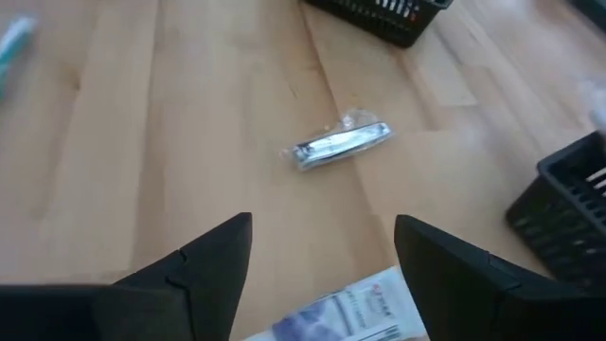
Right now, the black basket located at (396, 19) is 24.1 centimetres from the gripper tips.
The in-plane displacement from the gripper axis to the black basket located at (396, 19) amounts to 7.6 centimetres right and 8.8 centimetres up.
